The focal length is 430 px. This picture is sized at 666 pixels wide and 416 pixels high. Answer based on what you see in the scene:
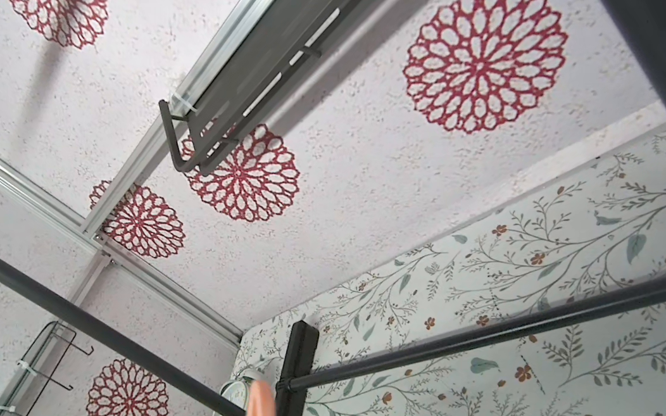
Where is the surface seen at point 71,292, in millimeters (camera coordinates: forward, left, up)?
(770, 529, -158)

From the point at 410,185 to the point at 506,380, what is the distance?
29.4 cm

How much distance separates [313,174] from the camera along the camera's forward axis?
2.270ft

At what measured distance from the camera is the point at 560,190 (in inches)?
23.01

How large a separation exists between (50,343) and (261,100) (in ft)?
1.927

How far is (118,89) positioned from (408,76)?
1.396 feet

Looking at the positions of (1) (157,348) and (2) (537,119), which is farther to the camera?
(1) (157,348)

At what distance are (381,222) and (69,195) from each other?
0.623 m

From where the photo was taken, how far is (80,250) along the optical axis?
827mm

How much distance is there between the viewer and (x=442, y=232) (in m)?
0.695

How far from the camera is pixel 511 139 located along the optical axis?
0.616 metres

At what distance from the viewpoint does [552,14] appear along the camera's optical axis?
0.519 meters

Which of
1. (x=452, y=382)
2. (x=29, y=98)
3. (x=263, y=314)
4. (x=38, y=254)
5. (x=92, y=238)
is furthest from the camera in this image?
(x=263, y=314)

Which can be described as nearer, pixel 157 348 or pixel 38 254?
pixel 38 254

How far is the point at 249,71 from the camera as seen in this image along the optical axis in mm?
517

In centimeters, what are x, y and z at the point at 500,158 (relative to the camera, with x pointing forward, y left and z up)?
(63.5, -21.9, 5.9)

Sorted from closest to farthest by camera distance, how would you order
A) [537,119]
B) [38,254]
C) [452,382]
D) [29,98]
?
[452,382] → [537,119] → [29,98] → [38,254]

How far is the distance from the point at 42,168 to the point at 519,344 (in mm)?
840

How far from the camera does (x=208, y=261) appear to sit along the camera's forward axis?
2.853 ft

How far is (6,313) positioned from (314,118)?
0.643 m

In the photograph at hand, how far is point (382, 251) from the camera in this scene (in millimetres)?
767

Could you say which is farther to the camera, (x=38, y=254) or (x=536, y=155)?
(x=38, y=254)

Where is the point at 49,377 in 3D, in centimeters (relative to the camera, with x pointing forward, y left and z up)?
(67.3, 51.2, -28.6)
